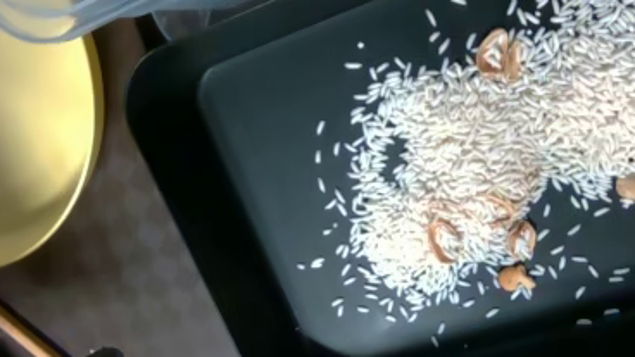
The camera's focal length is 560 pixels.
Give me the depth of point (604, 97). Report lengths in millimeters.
211 millimetres

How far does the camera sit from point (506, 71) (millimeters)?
220 millimetres

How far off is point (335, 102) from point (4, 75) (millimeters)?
157 millimetres

